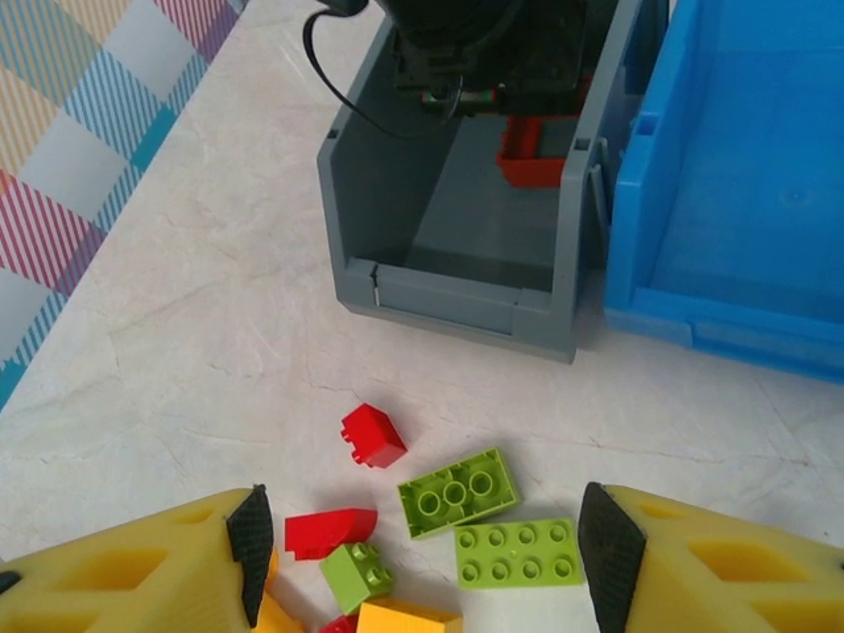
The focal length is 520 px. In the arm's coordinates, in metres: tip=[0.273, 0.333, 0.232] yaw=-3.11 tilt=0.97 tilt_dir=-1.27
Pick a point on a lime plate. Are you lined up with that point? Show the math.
Lime plate: pixel (517, 551)
Going straight down, the gripper lands at: (564, 552)
Gap right in the picture ≈ -0.024 m
Gap up in the picture ≈ 0.001 m
Picture right, in the arm's axes = (cos(yaw), sin(yaw)) = (cos(-3.11), sin(-3.11)) = (-1.000, -0.032)
Picture up, in the arm's axes = (-sin(yaw), cos(yaw)) = (0.032, -1.000)
Move = gap right × picture right + gap up × picture up = -0.024 × (-1.000, -0.032) + 0.001 × (0.032, -1.000) = (0.024, 0.000) m
Target = tip + move = (0.273, 0.333) + (0.024, 0.000) = (0.297, 0.333) m
Length of the move = √(0.024² + 0.000²) = 0.024 m
Lined up (within 0.02 m)? 0.024 ≥ 0.02, so no
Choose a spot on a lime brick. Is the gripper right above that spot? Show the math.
Lime brick: pixel (458, 492)
Going straight down, the gripper lands at: (564, 552)
Gap right in the picture ≈ -0.055 m
Gap up in the picture ≈ 0.033 m
Picture right, in the arm's axes = (cos(yaw), sin(yaw)) = (cos(-3.11), sin(-3.11)) = (-1.000, -0.032)
Picture up, in the arm's axes = (-sin(yaw), cos(yaw)) = (0.032, -1.000)
Move = gap right × picture right + gap up × picture up = -0.055 × (-1.000, -0.032) + 0.033 × (0.032, -1.000) = (0.056, -0.031) m
Target = tip + move = (0.273, 0.333) + (0.056, -0.031) = (0.329, 0.302) m
Length of the move = √(0.056² + (-0.031)²) = 0.064 m
Lined up (within 0.02 m)? 0.064 ≥ 0.02, so no
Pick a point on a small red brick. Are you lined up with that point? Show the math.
Small red brick: pixel (375, 435)
Going straight down, the gripper lands at: (564, 552)
Gap right in the picture ≈ -0.101 m
Gap up in the picture ≈ 0.065 m
Picture right, in the arm's axes = (cos(yaw), sin(yaw)) = (cos(-3.11), sin(-3.11)) = (-1.000, -0.032)
Picture up, in the arm's axes = (-sin(yaw), cos(yaw)) = (0.032, -1.000)
Move = gap right × picture right + gap up × picture up = -0.101 × (-1.000, -0.032) + 0.065 × (0.032, -1.000) = (0.103, -0.062) m
Target = tip + move = (0.273, 0.333) + (0.103, -0.062) = (0.376, 0.271) m
Length of the move = √(0.103² + (-0.062)²) = 0.120 m
Lined up (within 0.02 m)? 0.120 ≥ 0.02, so no
